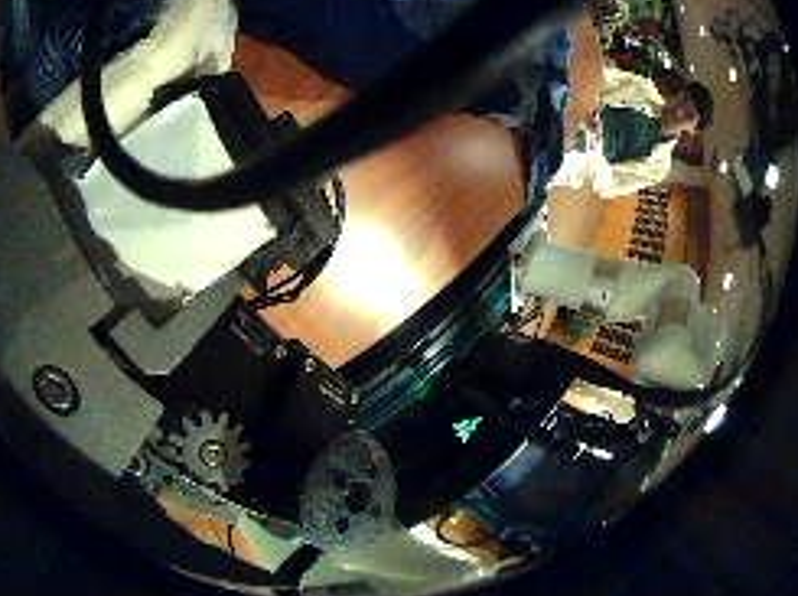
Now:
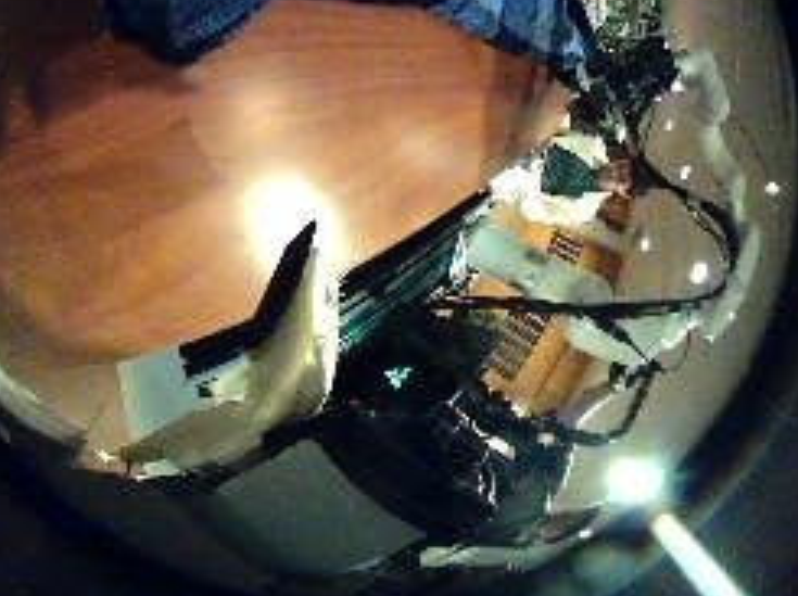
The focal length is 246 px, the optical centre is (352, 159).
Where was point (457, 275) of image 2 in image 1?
[523, 306]
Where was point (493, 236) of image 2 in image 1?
[553, 256]
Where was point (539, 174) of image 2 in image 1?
[599, 146]
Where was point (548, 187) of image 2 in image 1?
[614, 156]
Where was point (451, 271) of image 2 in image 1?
[513, 305]
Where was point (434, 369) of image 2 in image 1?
[502, 417]
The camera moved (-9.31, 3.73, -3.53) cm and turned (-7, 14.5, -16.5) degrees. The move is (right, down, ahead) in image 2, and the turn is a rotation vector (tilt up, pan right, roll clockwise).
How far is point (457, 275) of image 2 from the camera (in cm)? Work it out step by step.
Same point in image 1: (523, 306)
Lens distortion: too large to triangulate
Depth by eye ≈ 47.0 cm
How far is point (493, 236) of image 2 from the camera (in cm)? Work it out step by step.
Same point in image 1: (553, 256)
Lens distortion: too large to triangulate
Depth by eye ≈ 41.6 cm
